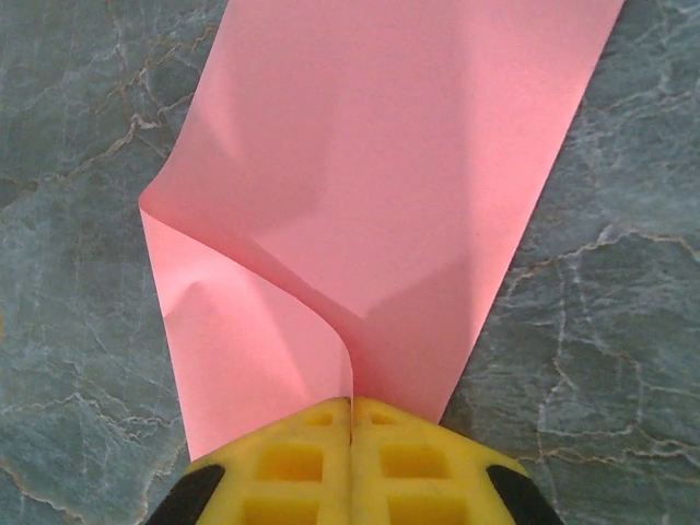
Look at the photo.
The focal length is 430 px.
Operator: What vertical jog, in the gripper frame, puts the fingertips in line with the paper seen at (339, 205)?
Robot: Up: 4.0 centimetres.
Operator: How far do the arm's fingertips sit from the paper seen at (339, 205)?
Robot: About 4.8 centimetres.
